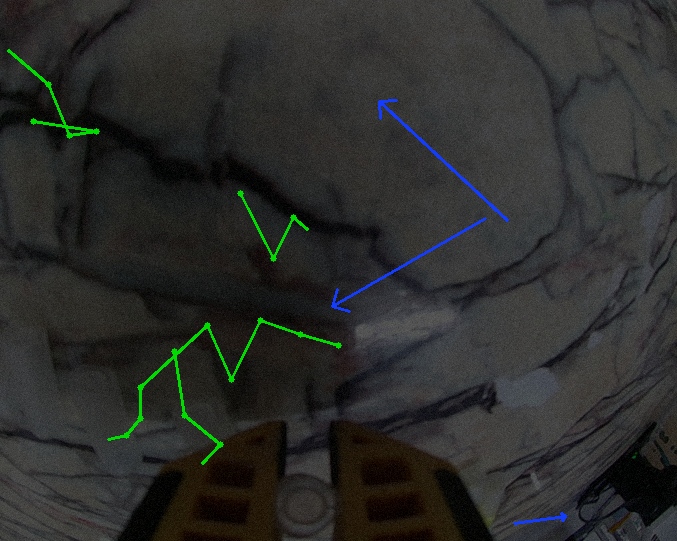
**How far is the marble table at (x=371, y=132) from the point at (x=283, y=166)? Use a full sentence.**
Measured in 3D, the distance from the marble table at (x=371, y=132) to the point at (x=283, y=166) is 22 mm.

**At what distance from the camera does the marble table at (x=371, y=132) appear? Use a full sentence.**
Relative to the camera, the marble table at (x=371, y=132) sits at a depth of 76 mm.

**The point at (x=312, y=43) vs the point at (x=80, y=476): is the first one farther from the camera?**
No

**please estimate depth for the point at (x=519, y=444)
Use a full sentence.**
The z-distance from the camera to the point at (x=519, y=444) is 134 mm.

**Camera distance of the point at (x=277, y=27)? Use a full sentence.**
Seen from the camera, the point at (x=277, y=27) lies at a depth of 65 mm.

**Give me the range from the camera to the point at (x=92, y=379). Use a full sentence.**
In camera coordinates, the point at (x=92, y=379) has a depth of 80 mm.

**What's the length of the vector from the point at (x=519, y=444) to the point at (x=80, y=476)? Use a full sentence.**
As the crow flies, the point at (x=519, y=444) to the point at (x=80, y=476) is 205 mm.

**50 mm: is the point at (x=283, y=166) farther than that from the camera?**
Yes

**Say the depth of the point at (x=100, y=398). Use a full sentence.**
Seen from the camera, the point at (x=100, y=398) lies at a depth of 82 mm.

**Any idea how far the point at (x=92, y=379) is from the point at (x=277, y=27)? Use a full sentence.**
The point at (x=92, y=379) and the point at (x=277, y=27) sit about 101 mm from each other.

